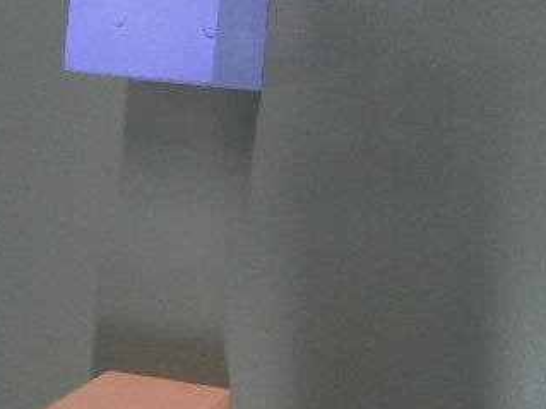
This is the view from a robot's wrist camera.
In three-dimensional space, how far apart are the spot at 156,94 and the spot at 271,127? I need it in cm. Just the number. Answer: 6
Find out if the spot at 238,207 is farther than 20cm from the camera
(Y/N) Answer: Y.
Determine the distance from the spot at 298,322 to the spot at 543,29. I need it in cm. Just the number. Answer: 17
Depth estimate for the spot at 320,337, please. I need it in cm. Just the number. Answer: 36
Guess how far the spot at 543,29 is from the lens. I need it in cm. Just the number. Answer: 32
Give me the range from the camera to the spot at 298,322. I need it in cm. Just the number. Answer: 36
